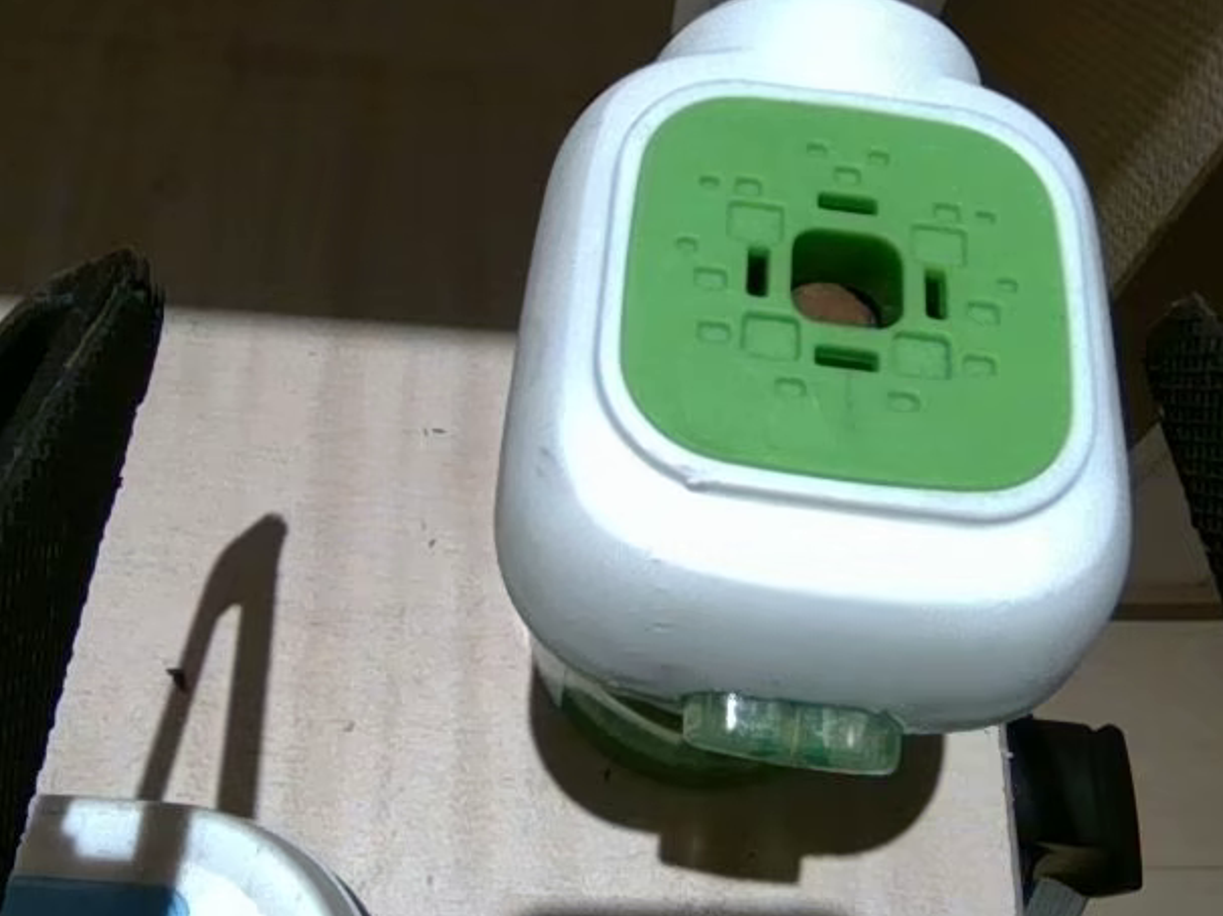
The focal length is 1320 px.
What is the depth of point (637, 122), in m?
0.12
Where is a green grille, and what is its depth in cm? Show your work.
Position in the image: (886, 205)
Endpoints: (628, 269), (1066, 318)
Size in pixels = √((1066 - 628)² + (318 - 269)²) = 441 px
Physical size ≈ 3.6 cm
Distance from the camera = focal length · physical size / size in pixels = 1320 · 3.6 / 441 = 10.8 cm
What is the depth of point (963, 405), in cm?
10.4
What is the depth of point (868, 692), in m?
0.10
